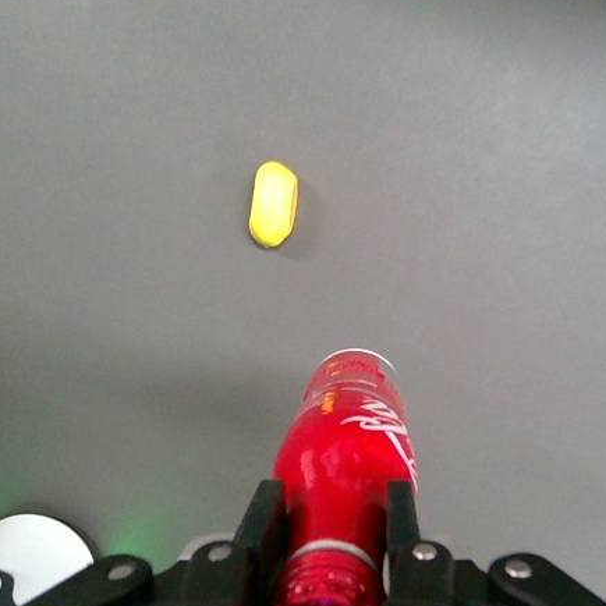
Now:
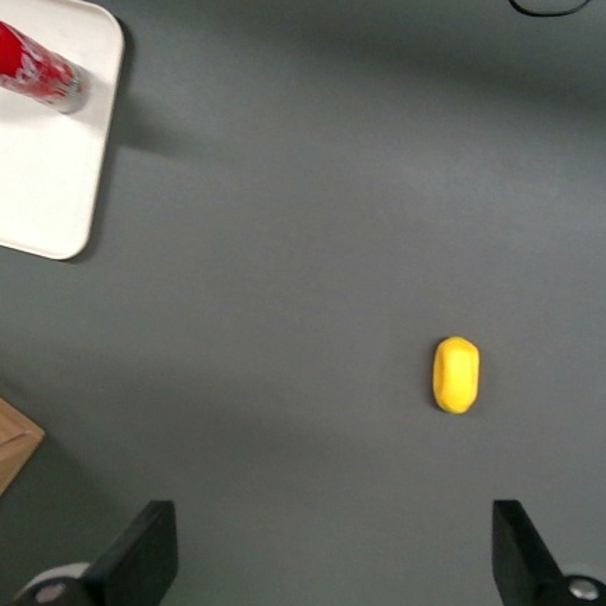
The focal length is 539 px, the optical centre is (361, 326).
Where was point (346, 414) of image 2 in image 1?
[162, 242]
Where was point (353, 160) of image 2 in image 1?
out of view
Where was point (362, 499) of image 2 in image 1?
[174, 337]
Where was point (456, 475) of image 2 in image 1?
[273, 322]
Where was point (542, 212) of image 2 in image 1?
[386, 43]
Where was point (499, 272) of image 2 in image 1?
[335, 104]
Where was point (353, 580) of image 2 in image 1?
[158, 424]
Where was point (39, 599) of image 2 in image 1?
on the gripper
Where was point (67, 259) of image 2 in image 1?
out of view
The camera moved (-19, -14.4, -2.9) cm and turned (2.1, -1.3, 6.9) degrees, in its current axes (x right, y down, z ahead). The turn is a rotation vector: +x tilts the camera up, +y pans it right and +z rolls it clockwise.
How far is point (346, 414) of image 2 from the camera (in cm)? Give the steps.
Match in image 1: (162, 242)
Lens distortion: small
With the camera's turn undone = (162, 242) rotated by (-2.1, 1.3, -6.9) degrees = (169, 286)
Disparity in x = 169 - 346 = -177 px
Pixels from centre = 169 - 361 = -192 px
Depth = (focal length × move right - pixels from centre × move ahead) / disparity = (539 × (-19) - (-192) × (-2.9)) / (-177) = (-10241 - 556.8) / (-177) = -10797.8 / (-177) = 61.0 cm
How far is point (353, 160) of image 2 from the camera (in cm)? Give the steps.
Match in image 1: out of view, so can't triangulate
Depth ≈ 57.1 cm
